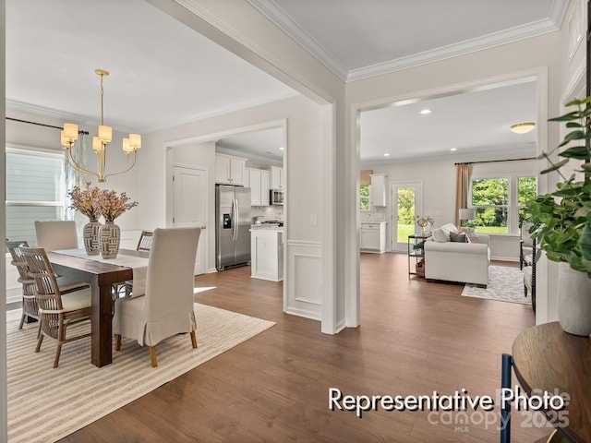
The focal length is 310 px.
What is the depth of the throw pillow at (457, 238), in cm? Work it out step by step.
Endpoints: (449, 237), (467, 238)
True size ≈ 32.3 cm
Size in the image = √((467 − 449)² + (238 − 237)²) = 18 px
Depth = focal length × true size / size in the image = 310 × 32.3 / 18 = 556.3 cm
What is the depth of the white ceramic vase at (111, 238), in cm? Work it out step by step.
Endpoints: (109, 221), (109, 259)
True size ≈ 37.4 cm
Size in the image = 259 − 221 = 38 px
Depth = focal length × true size / size in the image = 310 × 37.4 / 38 = 305.1 cm
